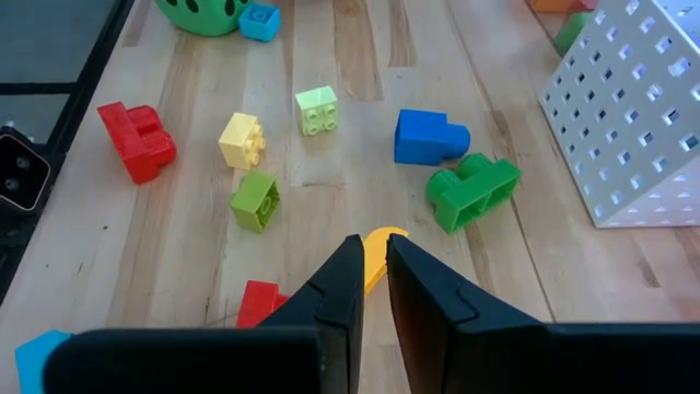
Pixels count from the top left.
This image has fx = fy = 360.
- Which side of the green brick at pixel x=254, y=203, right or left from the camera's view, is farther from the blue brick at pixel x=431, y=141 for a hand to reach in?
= left
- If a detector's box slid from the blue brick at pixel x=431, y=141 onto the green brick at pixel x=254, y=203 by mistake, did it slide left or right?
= left
